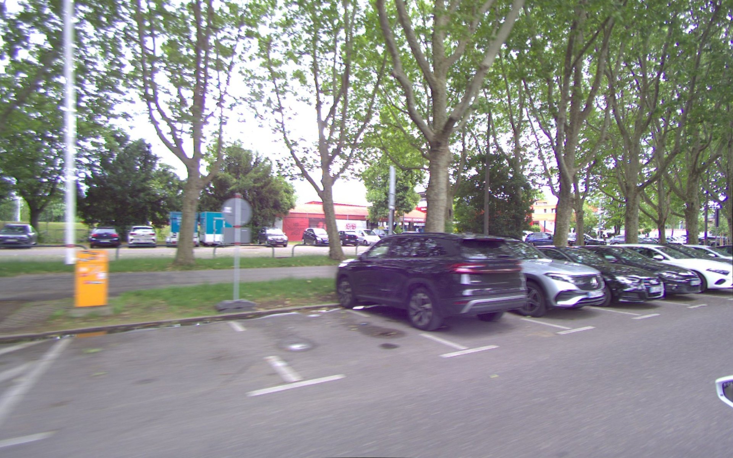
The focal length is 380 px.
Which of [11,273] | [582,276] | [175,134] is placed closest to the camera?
[582,276]

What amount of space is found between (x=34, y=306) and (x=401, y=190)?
119 ft

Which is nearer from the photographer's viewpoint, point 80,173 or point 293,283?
point 293,283

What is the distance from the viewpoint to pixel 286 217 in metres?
41.0

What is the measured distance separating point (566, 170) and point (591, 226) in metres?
74.5

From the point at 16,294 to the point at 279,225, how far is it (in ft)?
104

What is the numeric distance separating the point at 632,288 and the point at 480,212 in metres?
18.1

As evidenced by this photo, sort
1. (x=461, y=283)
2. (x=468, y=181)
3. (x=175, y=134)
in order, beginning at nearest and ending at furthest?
(x=461, y=283)
(x=175, y=134)
(x=468, y=181)

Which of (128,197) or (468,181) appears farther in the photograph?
(128,197)

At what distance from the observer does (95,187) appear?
96.0ft

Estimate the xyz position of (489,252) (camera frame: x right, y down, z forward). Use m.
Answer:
(1.94, 0.31, 6.07)

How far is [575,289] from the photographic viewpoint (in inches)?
288

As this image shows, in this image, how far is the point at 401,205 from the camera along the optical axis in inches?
1679

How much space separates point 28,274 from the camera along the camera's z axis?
1184 centimetres

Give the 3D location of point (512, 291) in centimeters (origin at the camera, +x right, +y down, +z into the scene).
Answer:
(234, 92, 612)

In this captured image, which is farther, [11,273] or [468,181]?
[468,181]

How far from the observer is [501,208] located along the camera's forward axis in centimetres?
2465

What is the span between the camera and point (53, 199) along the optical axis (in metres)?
29.6

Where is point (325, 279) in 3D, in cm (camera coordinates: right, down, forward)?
(-138, 144, 1188)

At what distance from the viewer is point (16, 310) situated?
298 inches

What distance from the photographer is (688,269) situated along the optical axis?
396 inches

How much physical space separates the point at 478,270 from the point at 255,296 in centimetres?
566

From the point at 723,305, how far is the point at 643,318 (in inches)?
122
